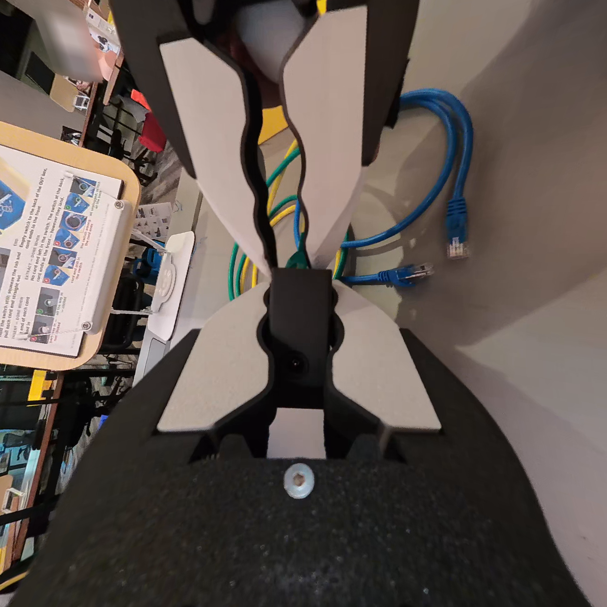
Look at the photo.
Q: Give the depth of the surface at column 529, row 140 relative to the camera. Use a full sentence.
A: The estimated depth of the surface at column 529, row 140 from the camera is 6.2 in.
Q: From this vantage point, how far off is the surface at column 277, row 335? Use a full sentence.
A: The surface at column 277, row 335 appears at a camera distance of 3.8 in.
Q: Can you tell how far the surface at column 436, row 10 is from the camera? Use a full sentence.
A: From the viewpoint of this photo, the surface at column 436, row 10 is 8.6 in away.
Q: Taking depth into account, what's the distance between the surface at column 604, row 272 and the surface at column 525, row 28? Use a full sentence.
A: From the surface at column 604, row 272 to the surface at column 525, row 28 it is 6.8 in.
